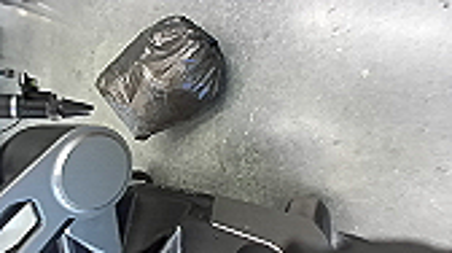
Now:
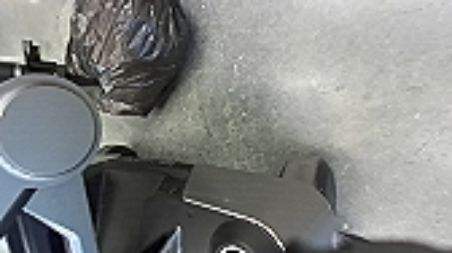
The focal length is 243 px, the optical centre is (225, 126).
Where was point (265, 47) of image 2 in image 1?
[277, 102]
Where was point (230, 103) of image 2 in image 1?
[243, 144]
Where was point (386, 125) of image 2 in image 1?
[372, 176]
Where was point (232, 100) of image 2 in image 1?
[246, 142]
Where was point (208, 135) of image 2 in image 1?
[222, 170]
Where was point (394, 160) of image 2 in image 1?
[377, 205]
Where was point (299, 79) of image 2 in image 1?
[304, 132]
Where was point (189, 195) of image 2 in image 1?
[215, 220]
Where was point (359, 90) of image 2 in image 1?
[351, 146]
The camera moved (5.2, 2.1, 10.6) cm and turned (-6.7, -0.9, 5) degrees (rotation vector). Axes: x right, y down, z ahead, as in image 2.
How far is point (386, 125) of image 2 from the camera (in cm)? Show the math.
In image 1: (372, 176)
Lens distortion: small
With the camera's turn undone = (372, 176) rotated by (6.7, 0.9, -5) degrees = (378, 134)
Shift in y = 134 - 125 = 9 px, too small to triangulate
Depth ≈ 41.1 cm
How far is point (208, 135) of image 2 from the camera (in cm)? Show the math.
In image 1: (222, 170)
Lens distortion: small
With the camera's turn undone = (222, 170) rotated by (6.7, 0.9, -5) degrees = (228, 141)
Shift in x = 228 - 208 = 20 px
Pixels from centre = 228 - 225 = 3 px
Depth = (focal length · move right - pixels from centre · move ahead) / shift = (243 · 5.2 - 3 · 10.6) / 20 = (1263.6 - 31.8) / 20 = 1231.8 / 20 = 61.6 cm
